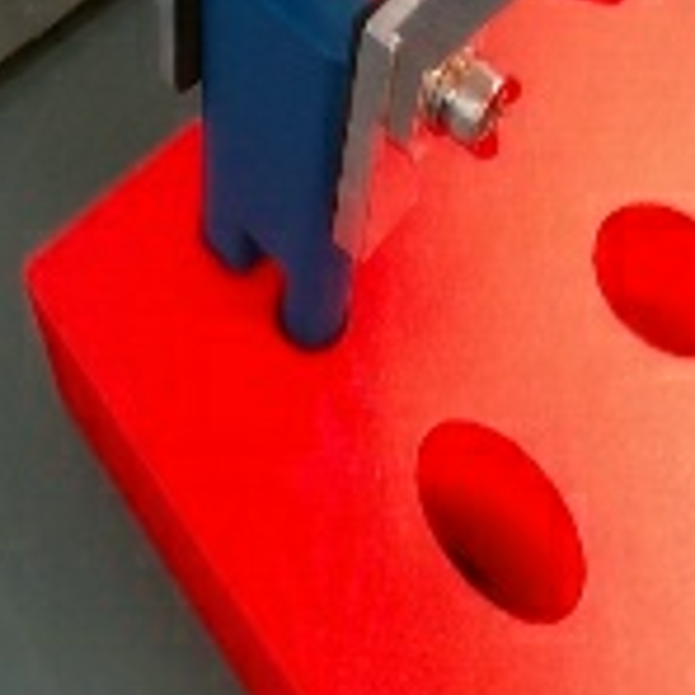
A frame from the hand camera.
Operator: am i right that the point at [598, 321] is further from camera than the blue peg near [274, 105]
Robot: yep
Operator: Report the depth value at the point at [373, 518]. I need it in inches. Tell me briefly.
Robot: Seen from the camera, the point at [373, 518] lies at a depth of 6.4 inches.
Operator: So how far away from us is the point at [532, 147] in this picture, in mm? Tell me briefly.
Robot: The distance between the lens and the point at [532, 147] is 210 millimeters.
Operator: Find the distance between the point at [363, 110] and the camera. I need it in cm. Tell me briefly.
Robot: Relative to the camera, the point at [363, 110] sits at a depth of 12.2 centimeters.
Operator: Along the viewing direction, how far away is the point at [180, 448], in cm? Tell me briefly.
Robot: From the lens, the point at [180, 448] is about 16.4 centimeters away.
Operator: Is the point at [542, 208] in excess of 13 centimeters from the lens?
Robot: yep
